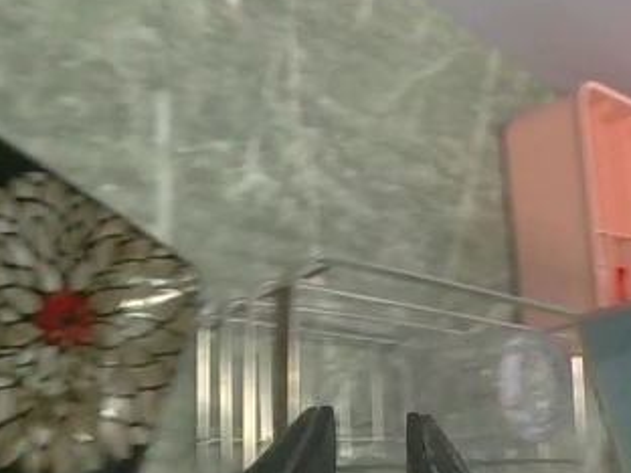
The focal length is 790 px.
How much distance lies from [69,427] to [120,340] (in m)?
0.047

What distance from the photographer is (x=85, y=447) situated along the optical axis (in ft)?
1.197

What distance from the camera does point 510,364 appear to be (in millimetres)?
440

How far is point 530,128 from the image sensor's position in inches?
25.82

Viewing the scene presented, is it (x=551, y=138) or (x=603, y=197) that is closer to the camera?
(x=551, y=138)

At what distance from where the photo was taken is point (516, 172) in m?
0.665

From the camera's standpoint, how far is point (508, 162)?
672 mm

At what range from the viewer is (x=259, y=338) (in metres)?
0.464

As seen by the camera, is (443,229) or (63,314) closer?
(63,314)

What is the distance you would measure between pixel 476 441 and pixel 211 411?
0.245m

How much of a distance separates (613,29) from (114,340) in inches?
19.50

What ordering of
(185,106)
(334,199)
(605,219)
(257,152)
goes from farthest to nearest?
(605,219) > (334,199) > (257,152) > (185,106)

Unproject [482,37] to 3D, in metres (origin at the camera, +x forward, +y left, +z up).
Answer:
(0.687, -0.143, 0.169)

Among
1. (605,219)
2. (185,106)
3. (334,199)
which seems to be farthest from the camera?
(605,219)

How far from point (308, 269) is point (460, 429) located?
0.183m

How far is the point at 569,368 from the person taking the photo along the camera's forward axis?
1.569 ft

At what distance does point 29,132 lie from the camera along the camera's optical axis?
39.5cm

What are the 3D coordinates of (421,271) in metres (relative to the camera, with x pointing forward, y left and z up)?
(0.579, -0.078, -0.026)

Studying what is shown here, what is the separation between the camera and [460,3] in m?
0.648

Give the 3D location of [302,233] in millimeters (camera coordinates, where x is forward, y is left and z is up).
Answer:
(502, 7, 1)

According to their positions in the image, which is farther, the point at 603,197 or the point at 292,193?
the point at 603,197

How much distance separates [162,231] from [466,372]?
27.4 centimetres

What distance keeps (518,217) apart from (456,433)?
0.196m
